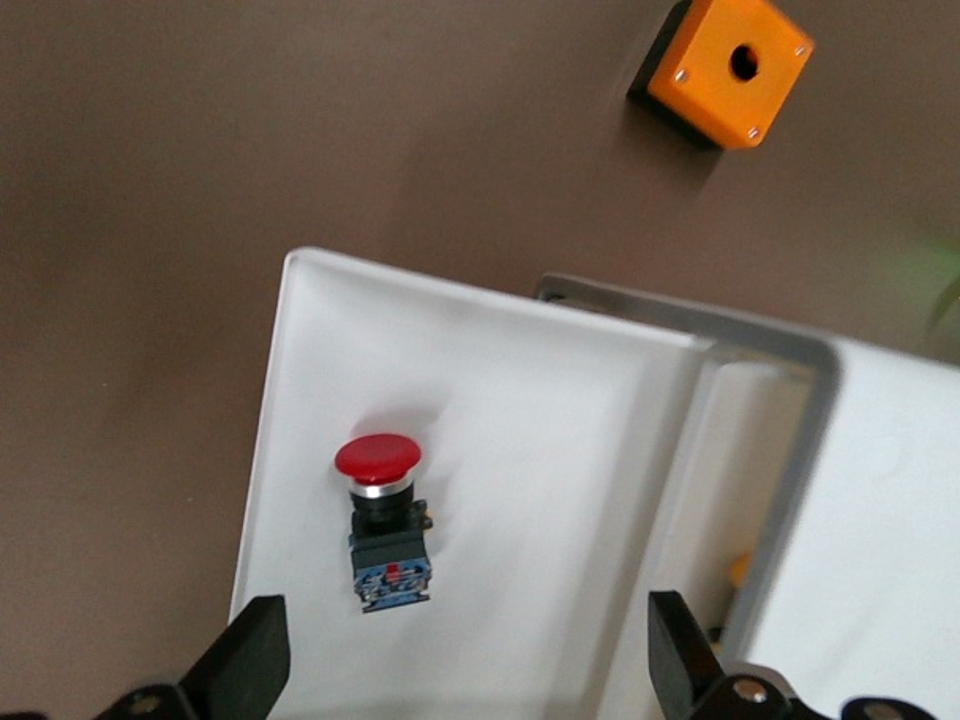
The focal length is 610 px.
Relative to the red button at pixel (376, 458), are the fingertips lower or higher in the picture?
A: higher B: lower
B
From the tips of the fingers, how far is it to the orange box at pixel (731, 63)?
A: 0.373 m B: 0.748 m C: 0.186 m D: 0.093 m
A
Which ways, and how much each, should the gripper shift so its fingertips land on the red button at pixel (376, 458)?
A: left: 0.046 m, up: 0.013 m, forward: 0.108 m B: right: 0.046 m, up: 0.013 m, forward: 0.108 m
A
